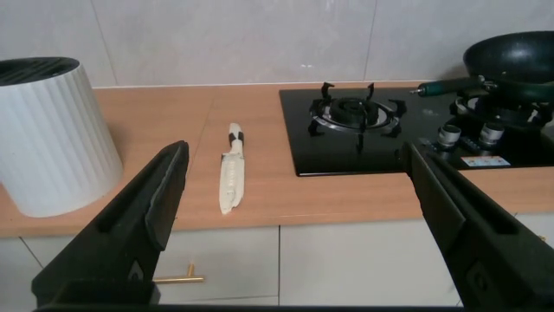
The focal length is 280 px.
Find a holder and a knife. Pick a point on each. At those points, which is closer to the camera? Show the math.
Holder: at (48, 130), depth ≈ 36.5 cm
Knife: at (231, 168), depth ≈ 46.7 cm
Comparison: 36.5 < 46.7
Answer: holder
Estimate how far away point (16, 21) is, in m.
0.770
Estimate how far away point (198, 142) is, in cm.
55.3
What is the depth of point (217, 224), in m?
0.409
